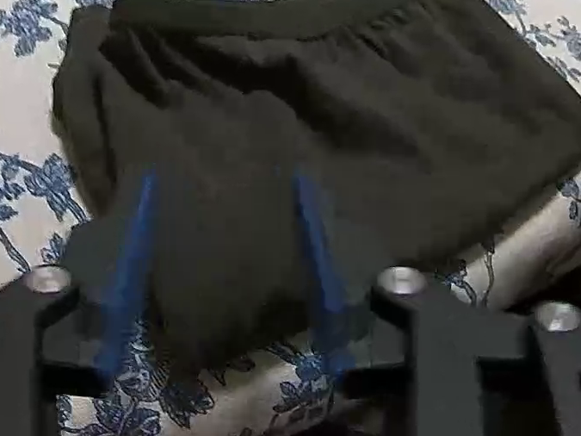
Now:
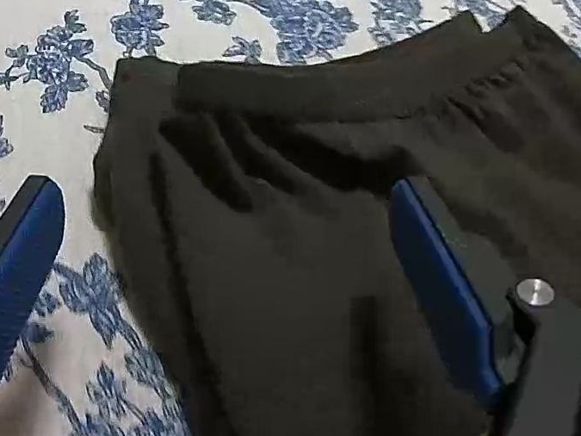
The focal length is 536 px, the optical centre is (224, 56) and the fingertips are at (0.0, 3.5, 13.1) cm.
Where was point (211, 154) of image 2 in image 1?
[134, 61]
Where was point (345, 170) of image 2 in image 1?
[244, 75]
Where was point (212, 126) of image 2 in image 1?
[134, 38]
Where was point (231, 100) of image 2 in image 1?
[148, 18]
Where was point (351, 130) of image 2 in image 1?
[250, 44]
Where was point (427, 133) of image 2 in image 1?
[327, 56]
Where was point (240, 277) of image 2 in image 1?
[160, 160]
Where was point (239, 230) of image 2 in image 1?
[159, 121]
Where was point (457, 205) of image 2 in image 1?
[355, 119]
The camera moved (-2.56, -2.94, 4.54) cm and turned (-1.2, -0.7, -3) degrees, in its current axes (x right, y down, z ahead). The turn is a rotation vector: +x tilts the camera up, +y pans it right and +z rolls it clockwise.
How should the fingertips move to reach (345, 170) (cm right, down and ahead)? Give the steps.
In image 1: (244, 75)
Lens distortion: small
Without the rotation = (244, 75) rotated by (1.2, 0.7, 3) degrees = (250, 65)
Disparity in y = 65 - 170 = -105 px
Pixels from centre = 65 - 56 = 9 px
Depth = (focal length · move down - pixels from centre · move ahead) / disparity = (536 · (-2.94) - 9 · 4.54) / (-105) = (-1575.84 - 40.86) / (-105) = -1616.7 / (-105) = 15.4 cm
Right of the camera ≈ 3.6 cm
Down from the camera ≈ 3.4 cm
Offset = (right, down, depth) - fingertips = (3.6, 3.4, 15.4) - (0.0, 3.5, 13.1) = (3.6, -0.1, 2.3) cm
Between the fingers? no
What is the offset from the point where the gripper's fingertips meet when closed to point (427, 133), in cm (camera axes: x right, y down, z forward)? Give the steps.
In image 1: (327, 56)
Lens distortion: too large to triangulate
Depth by eye ≈ 18.1 cm
Right of the camera ≈ 7.3 cm
Down from the camera ≈ 2.8 cm
Offset = (right, down, depth) - fingertips = (7.3, 2.8, 18.1) - (0.0, 3.5, 13.1) = (7.3, -0.7, 5.0) cm
Between the fingers? no
